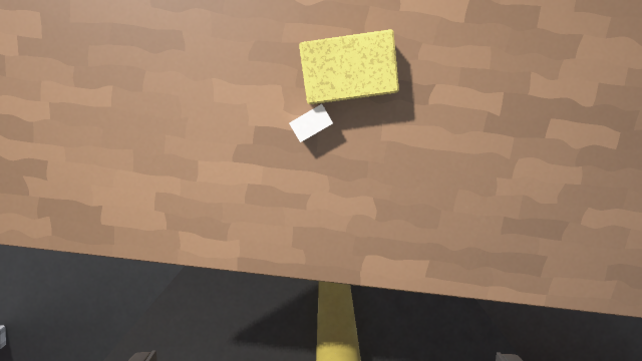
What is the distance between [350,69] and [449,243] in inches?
8.75

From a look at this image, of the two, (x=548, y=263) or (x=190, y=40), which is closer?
(x=190, y=40)

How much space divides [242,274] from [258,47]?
88.9 cm

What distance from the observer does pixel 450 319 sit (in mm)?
1045

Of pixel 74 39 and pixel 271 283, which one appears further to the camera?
pixel 271 283

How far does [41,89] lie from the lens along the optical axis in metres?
0.405

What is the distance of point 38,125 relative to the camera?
41.3 cm

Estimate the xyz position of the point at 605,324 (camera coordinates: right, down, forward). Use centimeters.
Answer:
(101.9, 51.6, 138.0)

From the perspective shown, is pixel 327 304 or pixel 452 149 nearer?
pixel 452 149

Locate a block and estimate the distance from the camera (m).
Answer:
(311,122), 0.389 m

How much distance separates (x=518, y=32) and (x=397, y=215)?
224 mm

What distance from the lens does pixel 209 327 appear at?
881 mm

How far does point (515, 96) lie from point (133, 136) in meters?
0.406

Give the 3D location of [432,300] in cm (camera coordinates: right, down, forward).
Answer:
(33.1, 35.5, 114.0)

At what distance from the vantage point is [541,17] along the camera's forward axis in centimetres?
38.7

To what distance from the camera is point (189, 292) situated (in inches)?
40.21

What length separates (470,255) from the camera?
0.437 m

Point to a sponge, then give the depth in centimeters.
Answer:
[349, 66], 36.7 centimeters

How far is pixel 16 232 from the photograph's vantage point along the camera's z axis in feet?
1.433
